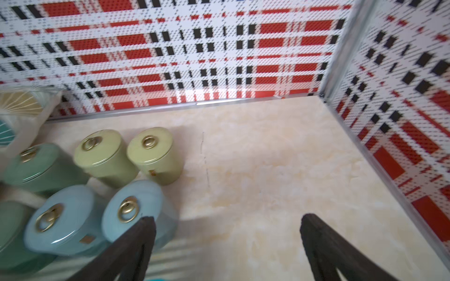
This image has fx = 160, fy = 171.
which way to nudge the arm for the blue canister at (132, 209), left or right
left
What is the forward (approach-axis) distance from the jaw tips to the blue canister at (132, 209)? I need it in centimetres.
8.7
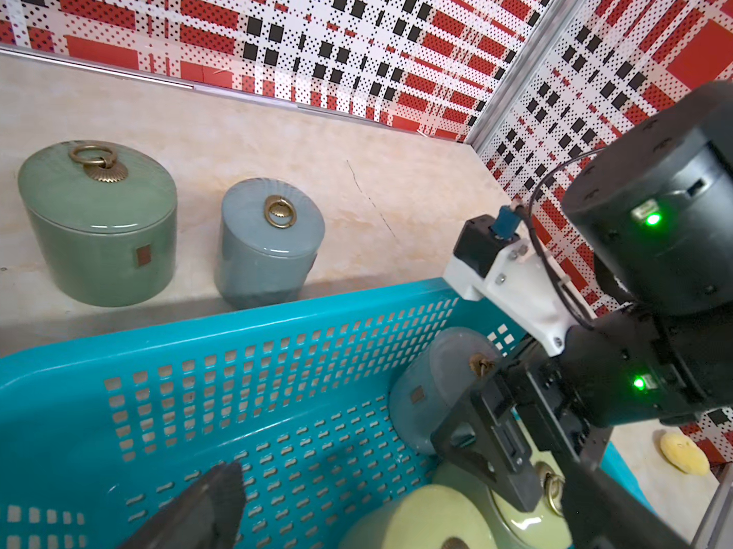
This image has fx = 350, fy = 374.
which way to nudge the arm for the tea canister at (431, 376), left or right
right
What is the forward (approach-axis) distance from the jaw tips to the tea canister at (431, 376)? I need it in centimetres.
14.1
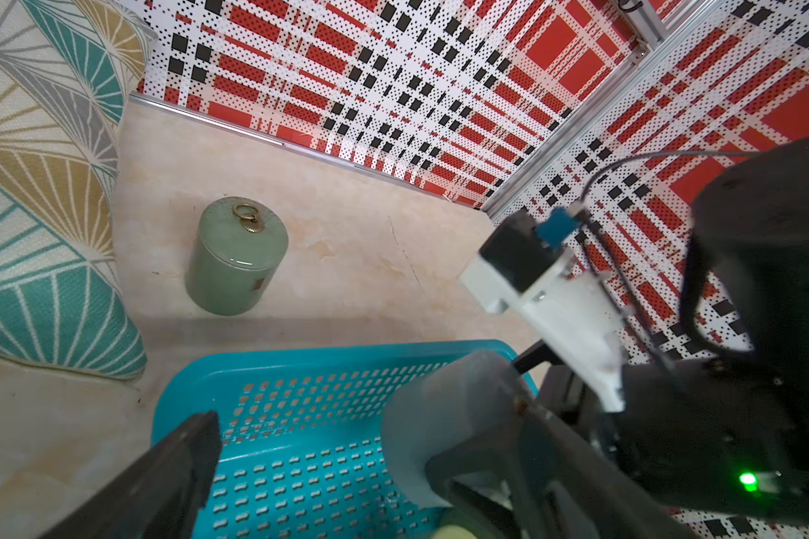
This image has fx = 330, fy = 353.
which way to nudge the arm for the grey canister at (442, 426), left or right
right
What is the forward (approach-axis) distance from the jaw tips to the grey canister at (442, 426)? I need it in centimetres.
6.8
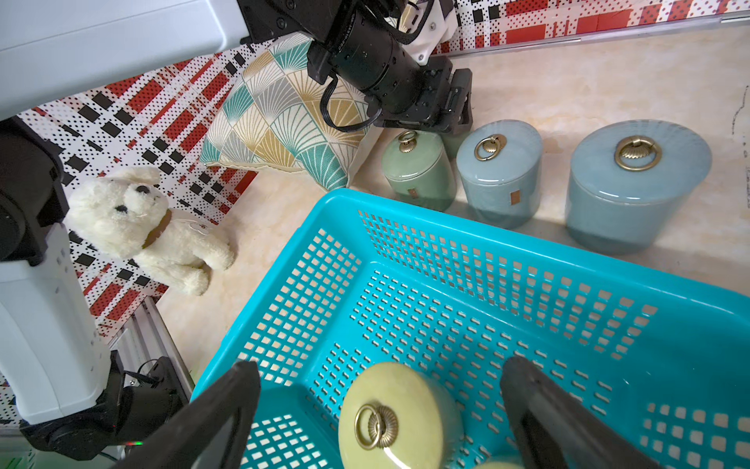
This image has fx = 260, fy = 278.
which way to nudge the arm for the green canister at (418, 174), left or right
right
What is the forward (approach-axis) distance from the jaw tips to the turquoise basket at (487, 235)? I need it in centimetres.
11.9
